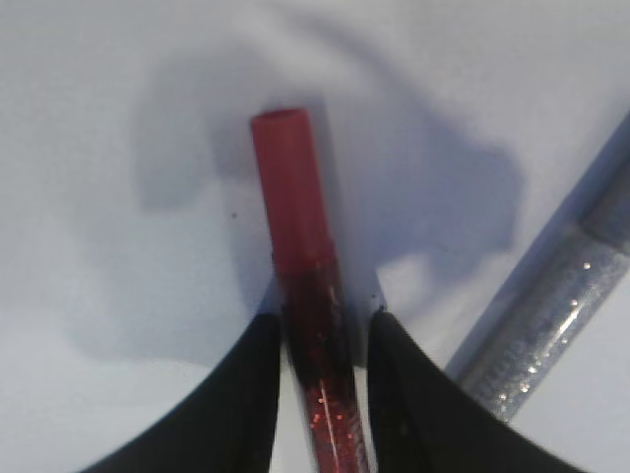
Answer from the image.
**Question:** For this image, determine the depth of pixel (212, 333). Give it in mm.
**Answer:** 116mm

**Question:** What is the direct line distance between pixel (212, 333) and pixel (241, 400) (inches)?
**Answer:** 1.5in

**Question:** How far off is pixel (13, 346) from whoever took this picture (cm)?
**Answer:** 11.2cm

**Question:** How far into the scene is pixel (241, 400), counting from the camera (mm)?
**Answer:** 80mm

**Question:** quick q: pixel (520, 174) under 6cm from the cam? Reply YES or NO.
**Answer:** NO

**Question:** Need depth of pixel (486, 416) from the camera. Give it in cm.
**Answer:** 7.6cm

